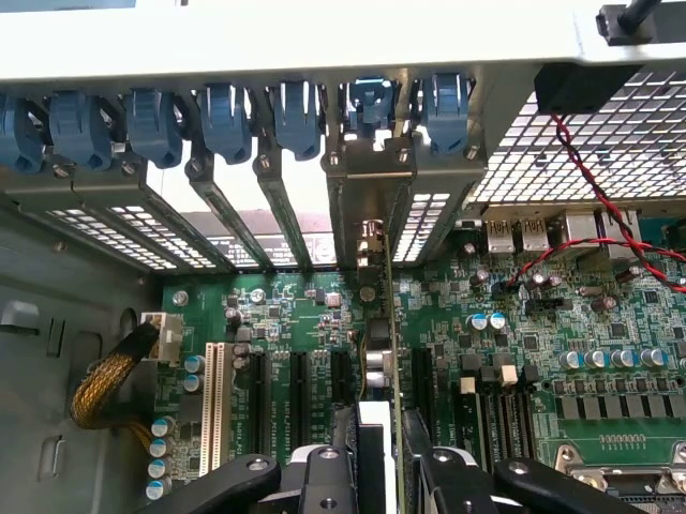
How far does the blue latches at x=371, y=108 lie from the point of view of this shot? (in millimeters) About 119 mm.
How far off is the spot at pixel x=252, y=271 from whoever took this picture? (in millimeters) About 227 mm.
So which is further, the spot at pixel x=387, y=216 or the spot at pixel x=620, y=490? The spot at pixel x=620, y=490.
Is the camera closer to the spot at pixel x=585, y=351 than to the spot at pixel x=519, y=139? No.
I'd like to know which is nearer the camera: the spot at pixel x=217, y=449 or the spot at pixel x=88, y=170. The spot at pixel x=88, y=170.
